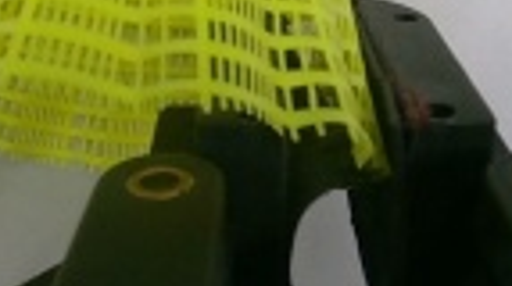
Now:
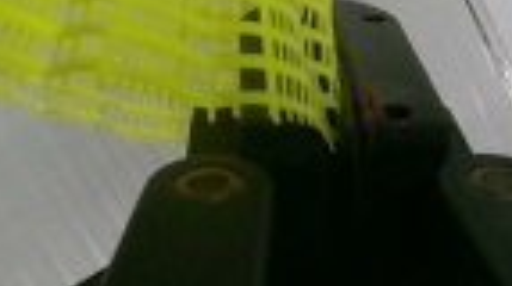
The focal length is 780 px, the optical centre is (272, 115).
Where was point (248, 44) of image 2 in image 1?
moved
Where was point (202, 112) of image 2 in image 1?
moved
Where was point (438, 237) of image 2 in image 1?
on the gripper
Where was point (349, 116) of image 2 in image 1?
on the gripper
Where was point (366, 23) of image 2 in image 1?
on the gripper
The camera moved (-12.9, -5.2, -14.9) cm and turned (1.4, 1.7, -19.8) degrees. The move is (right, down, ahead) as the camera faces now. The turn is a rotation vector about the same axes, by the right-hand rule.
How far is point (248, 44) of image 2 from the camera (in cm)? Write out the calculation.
In image 1: it moved, so can't triangulate
Depth by eye ≈ 9.5 cm
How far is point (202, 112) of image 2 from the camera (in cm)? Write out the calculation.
In image 1: it moved, so can't triangulate
Depth by eye ≈ 9.6 cm
